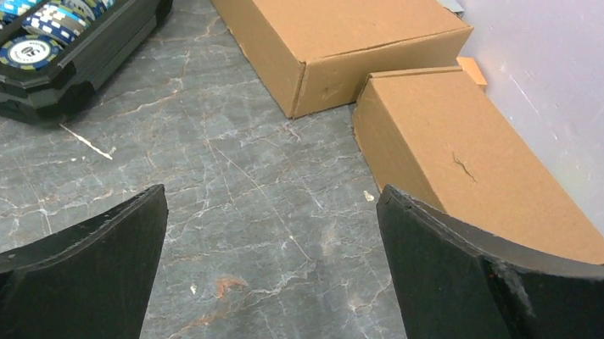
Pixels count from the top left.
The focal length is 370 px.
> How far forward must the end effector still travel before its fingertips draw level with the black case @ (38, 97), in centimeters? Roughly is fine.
11 cm
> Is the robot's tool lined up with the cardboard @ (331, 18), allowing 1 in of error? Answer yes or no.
no
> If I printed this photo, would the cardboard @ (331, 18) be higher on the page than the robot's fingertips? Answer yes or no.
yes
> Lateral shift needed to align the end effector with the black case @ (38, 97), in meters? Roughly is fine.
0.16 m to the left
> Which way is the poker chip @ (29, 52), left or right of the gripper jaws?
left
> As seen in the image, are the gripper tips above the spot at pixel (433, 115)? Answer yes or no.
no
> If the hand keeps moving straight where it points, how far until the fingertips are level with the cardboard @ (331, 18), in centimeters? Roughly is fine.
21 cm
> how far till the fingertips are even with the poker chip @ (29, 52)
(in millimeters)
146 mm
